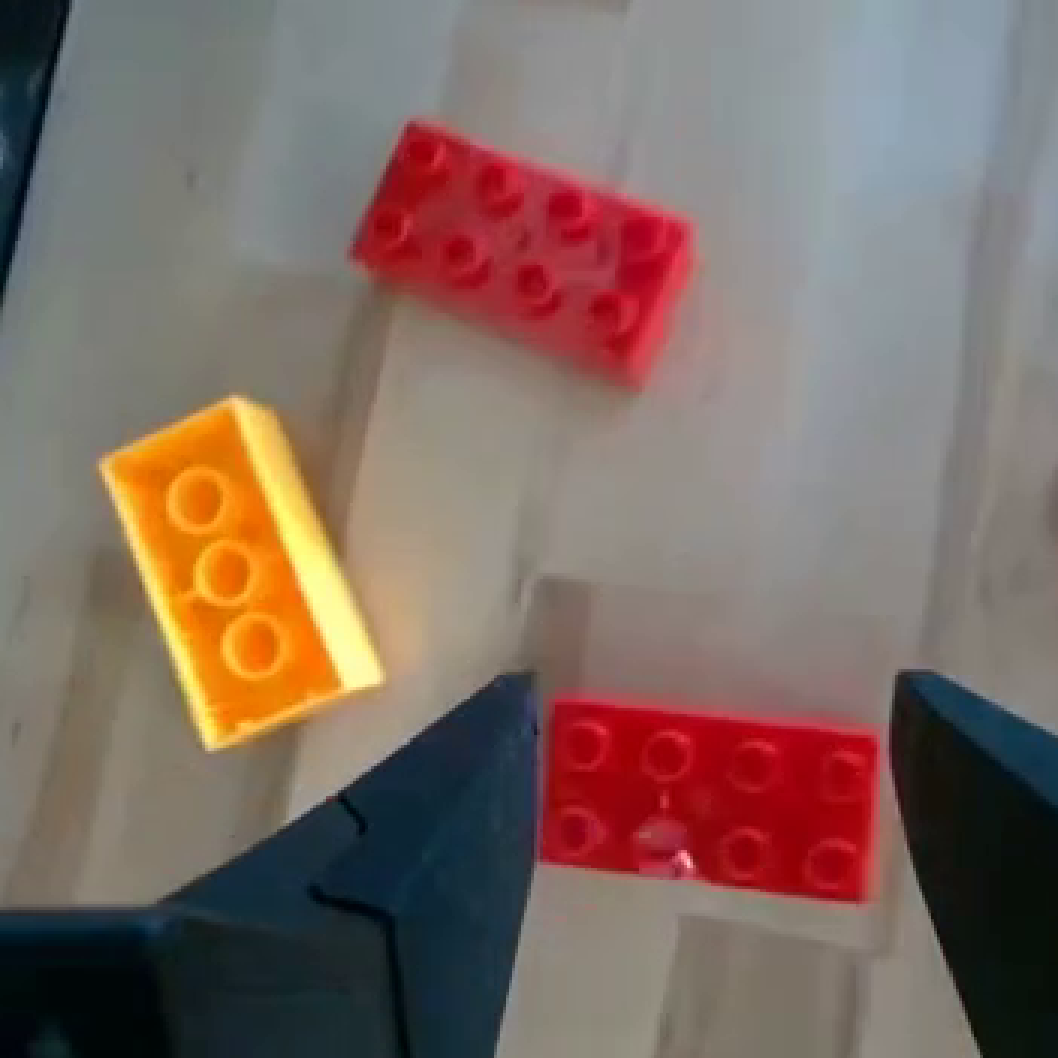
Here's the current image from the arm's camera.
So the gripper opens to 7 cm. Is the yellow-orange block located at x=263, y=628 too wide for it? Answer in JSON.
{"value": false}
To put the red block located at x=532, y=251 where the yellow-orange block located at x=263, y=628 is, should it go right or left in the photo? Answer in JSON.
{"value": "left"}
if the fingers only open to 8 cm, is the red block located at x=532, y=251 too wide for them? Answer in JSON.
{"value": false}
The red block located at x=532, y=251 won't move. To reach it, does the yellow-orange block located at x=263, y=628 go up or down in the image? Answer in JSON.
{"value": "up"}
